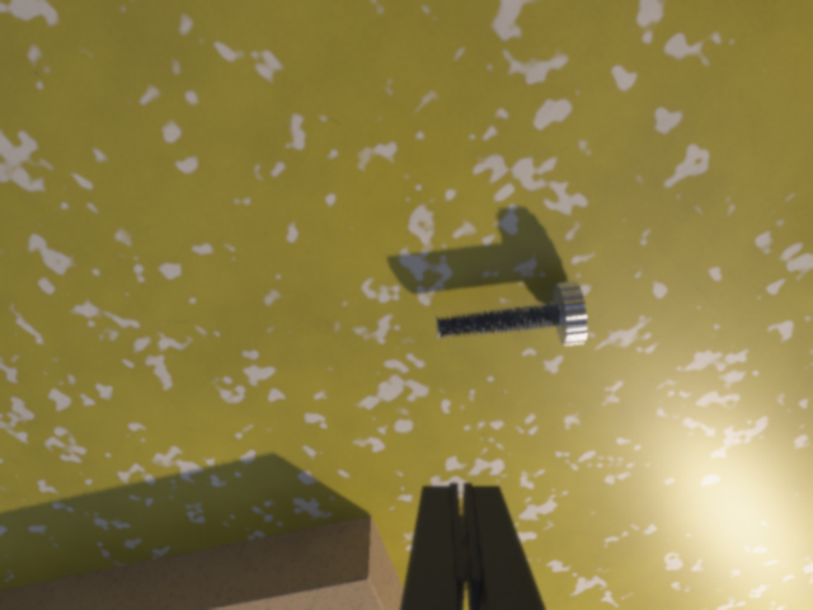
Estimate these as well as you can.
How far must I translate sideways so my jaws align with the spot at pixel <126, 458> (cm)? 11.6 cm to the left
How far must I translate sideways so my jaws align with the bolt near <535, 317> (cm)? 2.7 cm to the right
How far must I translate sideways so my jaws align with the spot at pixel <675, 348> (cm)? 7.8 cm to the right
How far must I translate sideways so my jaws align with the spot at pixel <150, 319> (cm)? 9.5 cm to the left
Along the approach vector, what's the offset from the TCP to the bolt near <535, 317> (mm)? 62 mm
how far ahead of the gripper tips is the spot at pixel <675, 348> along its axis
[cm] 7.5 cm
